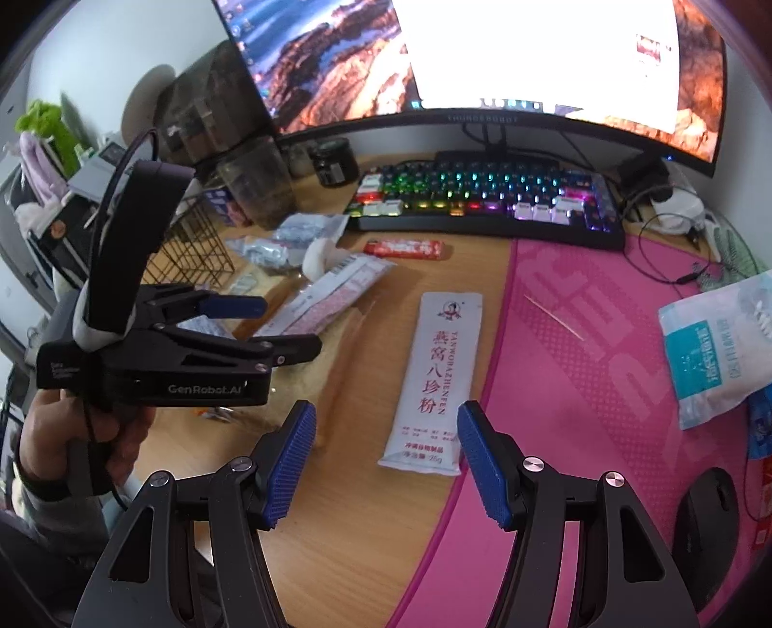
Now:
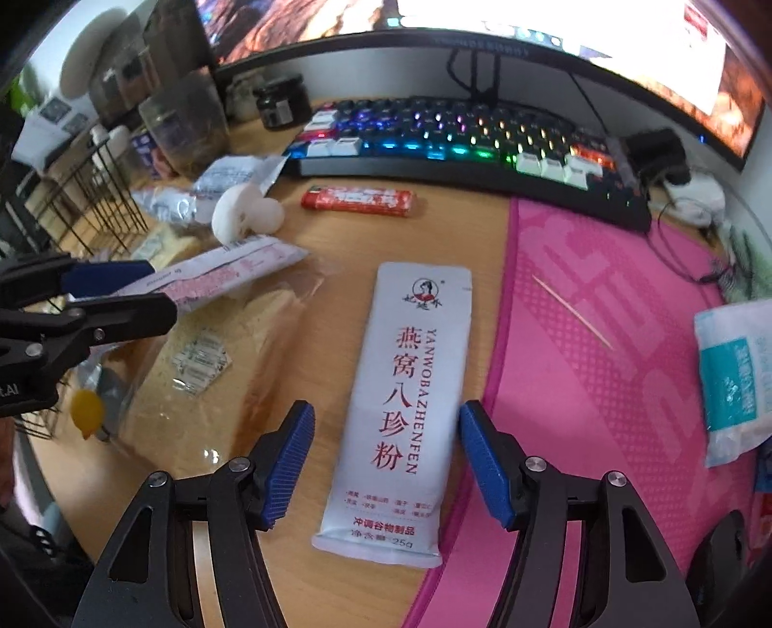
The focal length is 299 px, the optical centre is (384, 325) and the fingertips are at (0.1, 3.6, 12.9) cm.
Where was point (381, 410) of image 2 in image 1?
[424, 379]
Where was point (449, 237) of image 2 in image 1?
[468, 273]
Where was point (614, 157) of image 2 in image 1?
[596, 191]
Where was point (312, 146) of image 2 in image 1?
[366, 207]
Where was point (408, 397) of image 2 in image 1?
[440, 371]
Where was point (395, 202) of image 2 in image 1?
[430, 249]
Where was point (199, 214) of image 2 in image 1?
[290, 259]
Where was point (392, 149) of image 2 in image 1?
[425, 208]
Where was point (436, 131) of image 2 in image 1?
[456, 191]
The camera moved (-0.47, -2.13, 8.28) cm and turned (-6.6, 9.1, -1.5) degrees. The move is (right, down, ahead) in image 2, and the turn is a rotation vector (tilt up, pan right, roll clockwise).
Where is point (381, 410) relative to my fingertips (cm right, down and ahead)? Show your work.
Same point in image 1: (424, 379)
Lens distortion: small
With the camera's turn undone = (424, 379) rotated by (6.6, -9.1, 1.5) degrees = (375, 344)
Disparity in y = 344 - 410 = -66 px
Pixels from centre = 344 - 325 = 19 px
Depth = (focal length · move down - pixels from centre · move ahead) / disparity = (299 · (-2.13) - 19 · 8.28) / (-66) = (-636.87 - 157.32) / (-66) = -794.19 / (-66) = 12.0 cm
Right of the camera = (x - centre x) · depth / focal length = (381 - 384) · 12.0 / 299 = -0.1 cm
Down from the camera = (y - centre y) · depth / focal length = (410 - 325) · 12.0 / 299 = 3.4 cm
Offset = (right, down, depth) - fingertips = (-0.1, 3.4, 12.0) - (0.1, 3.6, 12.9) = (-0.2, -0.2, -0.9) cm
Would the fingertips close on that exact spot? yes
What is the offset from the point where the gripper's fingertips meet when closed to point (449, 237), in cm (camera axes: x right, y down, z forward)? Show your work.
Same point in image 1: (468, 273)
Lens distortion: small
With the camera's turn undone = (468, 273) rotated by (6.6, -9.1, 1.5) degrees = (422, 240)
Disparity in x = 422 - 449 = -27 px
Pixels from centre = 422 - 384 = 38 px
Depth = (focal length · move right - pixels from centre · move ahead) / disparity = (299 · (-0.47) - 38 · 8.28) / (-27) = (-140.53 - 314.64) / (-27) = -455.17 / (-27) = 16.9 cm
Right of the camera ≈ 3.9 cm
Down from the camera ≈ -5.2 cm
Offset = (right, down, depth) - fingertips = (3.9, -5.2, 16.9) - (0.1, 3.6, 12.9) = (3.8, -8.8, 4.0) cm
Would the fingertips close on that exact spot? no
